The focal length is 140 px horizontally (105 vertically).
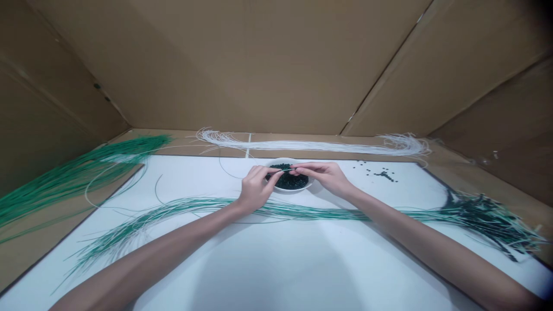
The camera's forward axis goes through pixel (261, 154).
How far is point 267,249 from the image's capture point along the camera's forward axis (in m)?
0.221

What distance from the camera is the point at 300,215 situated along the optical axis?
266mm

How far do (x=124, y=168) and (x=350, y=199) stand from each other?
1.703 ft

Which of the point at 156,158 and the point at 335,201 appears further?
the point at 156,158

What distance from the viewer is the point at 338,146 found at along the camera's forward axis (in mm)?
450

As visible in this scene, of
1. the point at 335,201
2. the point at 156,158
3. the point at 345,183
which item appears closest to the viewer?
the point at 345,183

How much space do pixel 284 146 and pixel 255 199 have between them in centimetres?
26.4

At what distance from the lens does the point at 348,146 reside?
1.477 ft

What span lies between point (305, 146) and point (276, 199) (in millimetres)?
245

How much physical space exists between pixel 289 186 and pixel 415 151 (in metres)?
0.479

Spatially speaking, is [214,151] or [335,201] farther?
[214,151]

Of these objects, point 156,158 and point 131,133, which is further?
point 131,133

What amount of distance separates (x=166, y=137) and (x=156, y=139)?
3.1cm

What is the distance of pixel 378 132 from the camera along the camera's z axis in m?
0.528

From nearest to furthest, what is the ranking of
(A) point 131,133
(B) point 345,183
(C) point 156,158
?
(B) point 345,183 → (C) point 156,158 → (A) point 131,133

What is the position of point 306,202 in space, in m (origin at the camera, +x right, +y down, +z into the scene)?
(0.095, 0.135, 0.290)

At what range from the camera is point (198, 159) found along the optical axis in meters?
0.389

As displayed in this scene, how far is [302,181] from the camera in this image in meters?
0.303

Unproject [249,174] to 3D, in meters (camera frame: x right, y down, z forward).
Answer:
(-0.023, 0.048, 0.251)

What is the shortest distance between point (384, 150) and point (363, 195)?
33.3 cm

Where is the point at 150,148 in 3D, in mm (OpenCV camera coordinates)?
(-339, -28, 413)

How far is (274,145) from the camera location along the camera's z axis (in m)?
0.450

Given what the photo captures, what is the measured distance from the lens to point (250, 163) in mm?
382
